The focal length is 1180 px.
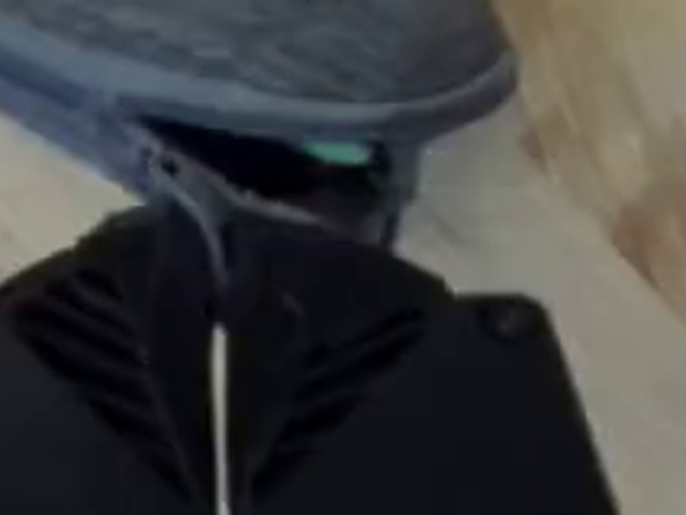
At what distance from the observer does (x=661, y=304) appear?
1.046ft

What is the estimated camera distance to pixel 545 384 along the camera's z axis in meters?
0.157

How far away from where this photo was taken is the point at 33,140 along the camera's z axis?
31.1 cm

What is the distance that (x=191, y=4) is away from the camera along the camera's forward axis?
0.711 feet

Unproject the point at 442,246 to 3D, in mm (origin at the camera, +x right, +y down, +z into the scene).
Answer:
(26, -3, 316)

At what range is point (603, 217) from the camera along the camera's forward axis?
31.0 centimetres

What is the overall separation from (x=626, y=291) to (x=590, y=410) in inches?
1.45

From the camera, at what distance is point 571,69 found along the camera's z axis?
293mm

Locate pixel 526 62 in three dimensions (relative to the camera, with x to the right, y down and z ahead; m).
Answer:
(0.045, -0.048, 0.293)

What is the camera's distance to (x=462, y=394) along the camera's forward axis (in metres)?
0.156

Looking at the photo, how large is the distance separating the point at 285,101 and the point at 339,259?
0.036 m

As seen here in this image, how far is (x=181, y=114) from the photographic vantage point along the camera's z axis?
0.204 m

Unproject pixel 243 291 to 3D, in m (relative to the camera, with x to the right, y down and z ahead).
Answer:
(-0.016, 0.005, 0.181)

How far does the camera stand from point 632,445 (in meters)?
0.338
